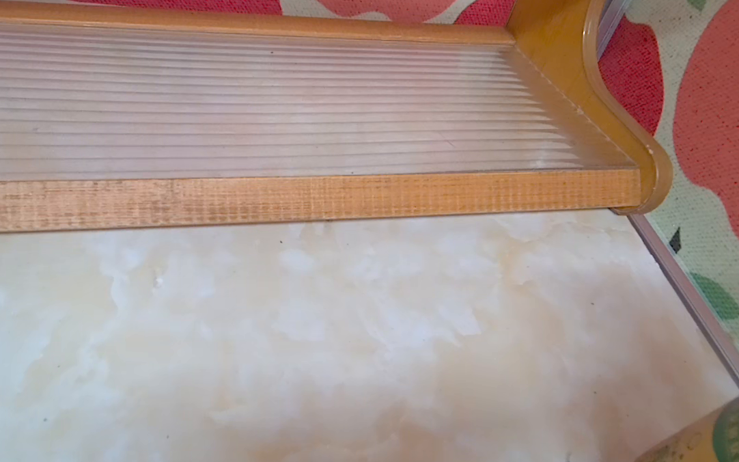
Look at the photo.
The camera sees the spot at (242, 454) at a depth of 16 cm.
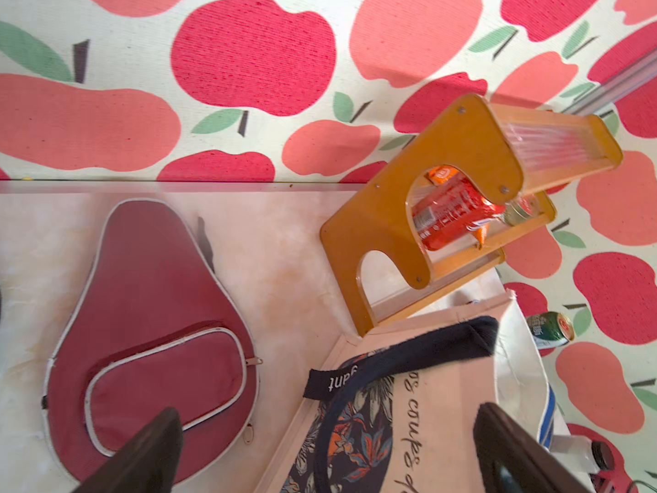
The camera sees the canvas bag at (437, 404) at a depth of 26 cm.
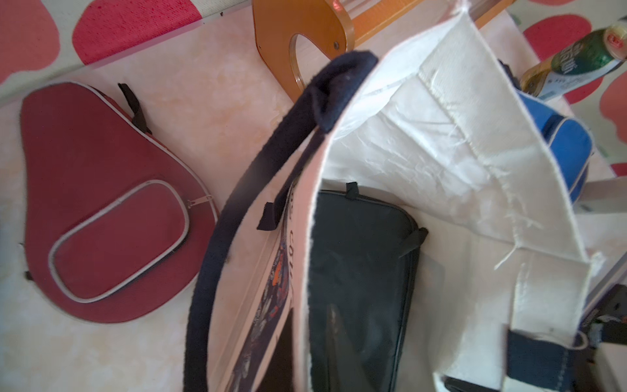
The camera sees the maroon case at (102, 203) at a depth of 25 cm.
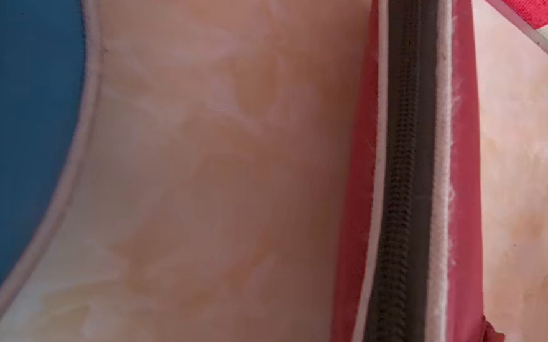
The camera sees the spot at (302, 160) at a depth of 19 cm.
